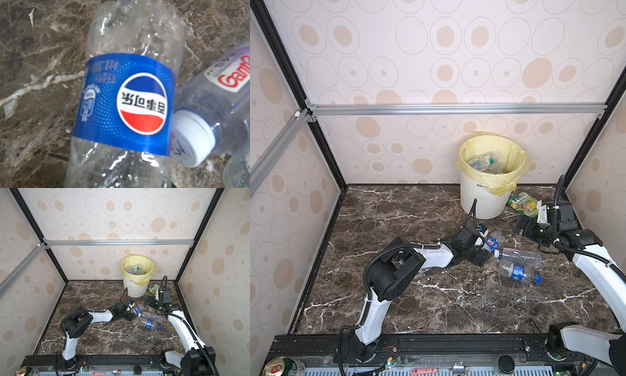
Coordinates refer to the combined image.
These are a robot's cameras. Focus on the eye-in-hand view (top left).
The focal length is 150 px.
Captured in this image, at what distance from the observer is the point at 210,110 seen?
0.324 feet

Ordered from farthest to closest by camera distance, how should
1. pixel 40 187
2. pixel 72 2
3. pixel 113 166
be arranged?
pixel 72 2
pixel 40 187
pixel 113 166

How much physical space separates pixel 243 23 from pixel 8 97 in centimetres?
28.3

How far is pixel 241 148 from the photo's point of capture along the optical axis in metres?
0.106

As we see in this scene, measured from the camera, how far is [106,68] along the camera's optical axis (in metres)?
0.075

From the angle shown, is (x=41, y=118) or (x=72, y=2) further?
(x=72, y=2)

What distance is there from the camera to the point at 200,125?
0.320 ft

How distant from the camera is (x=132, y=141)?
6.7 cm

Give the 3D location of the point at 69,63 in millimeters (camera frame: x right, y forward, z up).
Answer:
(-48, 128, 24)

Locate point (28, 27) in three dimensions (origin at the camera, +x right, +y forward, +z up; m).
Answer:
(-0.083, 0.126, 0.053)

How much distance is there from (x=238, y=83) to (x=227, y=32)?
13.3 cm

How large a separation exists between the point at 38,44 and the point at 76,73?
40 mm

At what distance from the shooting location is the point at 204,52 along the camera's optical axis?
182mm

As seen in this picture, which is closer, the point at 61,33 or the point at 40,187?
the point at 40,187

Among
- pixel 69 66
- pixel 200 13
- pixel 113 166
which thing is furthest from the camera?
pixel 200 13

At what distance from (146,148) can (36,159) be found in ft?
0.257

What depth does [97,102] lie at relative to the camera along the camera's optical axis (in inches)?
2.83

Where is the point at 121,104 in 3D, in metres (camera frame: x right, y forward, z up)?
(-0.002, 0.069, -0.005)

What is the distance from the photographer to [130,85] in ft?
0.235

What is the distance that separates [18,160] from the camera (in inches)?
3.71

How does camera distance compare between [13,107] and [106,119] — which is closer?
[106,119]

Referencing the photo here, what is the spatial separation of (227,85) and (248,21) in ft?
0.603

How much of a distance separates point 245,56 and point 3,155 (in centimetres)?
17.9
